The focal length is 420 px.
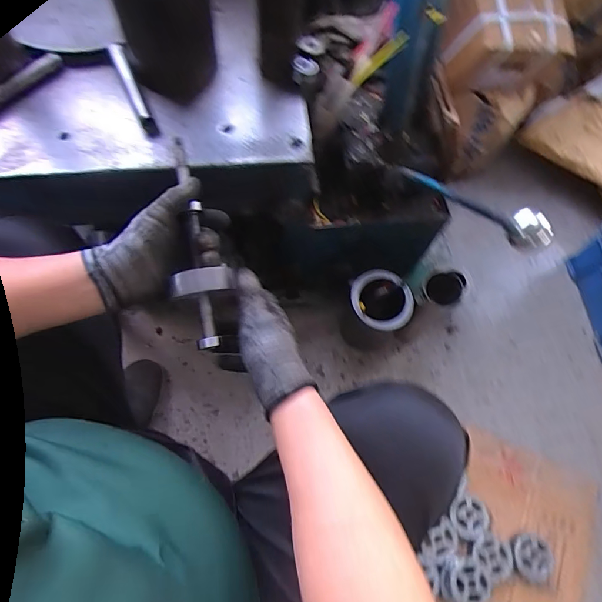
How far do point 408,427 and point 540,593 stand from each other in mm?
671

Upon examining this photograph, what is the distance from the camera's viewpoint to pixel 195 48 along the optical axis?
1.882ft

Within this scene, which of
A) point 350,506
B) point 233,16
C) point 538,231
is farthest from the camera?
point 233,16

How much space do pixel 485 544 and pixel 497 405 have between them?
0.277 metres

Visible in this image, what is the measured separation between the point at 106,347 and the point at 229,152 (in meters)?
0.314

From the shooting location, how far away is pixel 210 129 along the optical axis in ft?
1.976

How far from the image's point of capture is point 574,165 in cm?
103.9

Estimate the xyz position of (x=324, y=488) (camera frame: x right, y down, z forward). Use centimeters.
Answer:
(2.0, 16.0, 36.1)

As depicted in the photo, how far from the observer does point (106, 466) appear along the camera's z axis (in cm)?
36.1

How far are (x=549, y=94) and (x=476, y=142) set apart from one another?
0.834ft

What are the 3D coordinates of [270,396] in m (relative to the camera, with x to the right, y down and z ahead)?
(-0.030, 0.094, 0.415)

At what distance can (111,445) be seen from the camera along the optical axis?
391 millimetres

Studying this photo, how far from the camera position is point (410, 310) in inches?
32.19

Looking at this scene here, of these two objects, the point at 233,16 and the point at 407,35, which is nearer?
the point at 407,35

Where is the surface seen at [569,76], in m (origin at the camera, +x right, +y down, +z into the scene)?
(0.789, -0.659, 1.242)

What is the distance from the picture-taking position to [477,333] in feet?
3.320

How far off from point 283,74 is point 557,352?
2.837ft

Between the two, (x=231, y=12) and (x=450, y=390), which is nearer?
(x=231, y=12)

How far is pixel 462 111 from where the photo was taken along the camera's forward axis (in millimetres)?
1006

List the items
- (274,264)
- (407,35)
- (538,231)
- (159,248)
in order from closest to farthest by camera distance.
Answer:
(538,231), (159,248), (407,35), (274,264)

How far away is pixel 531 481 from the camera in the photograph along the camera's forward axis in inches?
34.44

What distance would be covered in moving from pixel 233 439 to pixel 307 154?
595mm

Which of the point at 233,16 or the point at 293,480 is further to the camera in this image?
the point at 233,16
